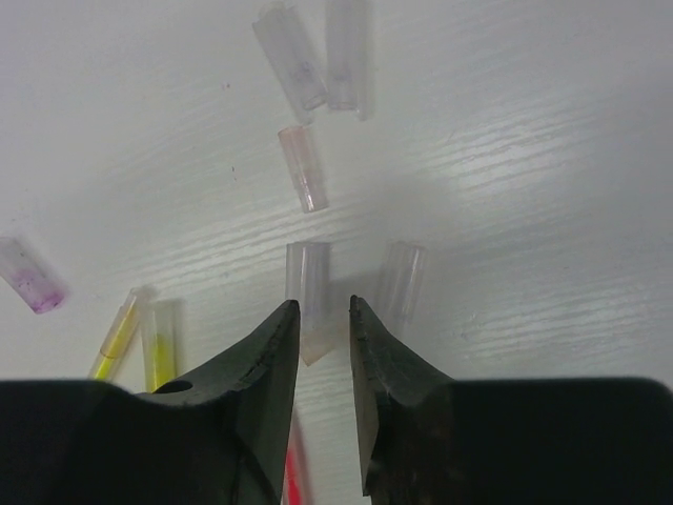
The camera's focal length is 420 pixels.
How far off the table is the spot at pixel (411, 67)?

~0.0 cm.

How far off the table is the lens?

~16.3 cm.

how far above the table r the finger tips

~2.0 cm.

